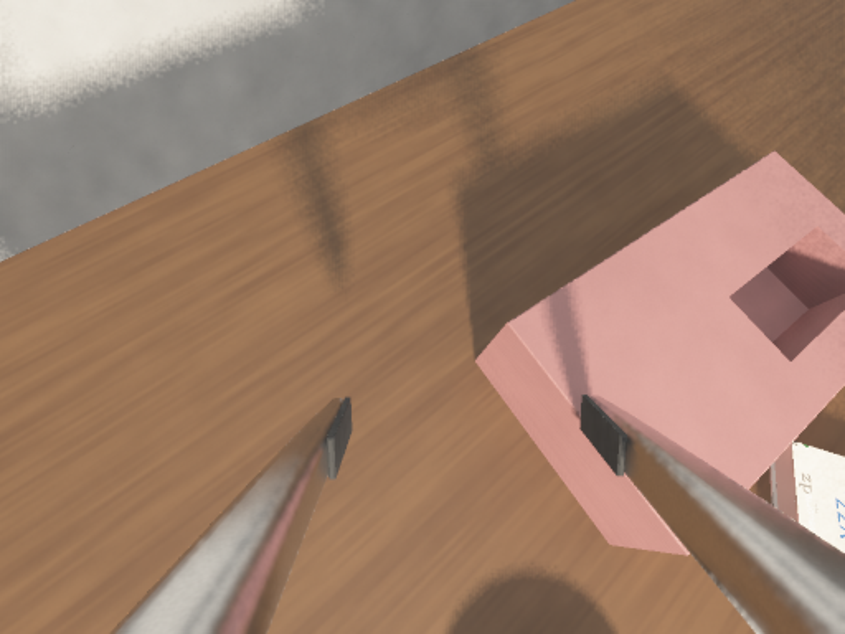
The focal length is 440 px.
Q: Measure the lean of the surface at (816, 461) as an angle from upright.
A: 90°
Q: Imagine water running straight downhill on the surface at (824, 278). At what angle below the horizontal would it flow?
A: 90°
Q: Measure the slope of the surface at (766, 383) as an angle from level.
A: 0°
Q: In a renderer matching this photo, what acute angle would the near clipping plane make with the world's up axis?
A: 65°
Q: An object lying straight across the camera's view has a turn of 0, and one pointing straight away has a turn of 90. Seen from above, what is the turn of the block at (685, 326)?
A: 35°
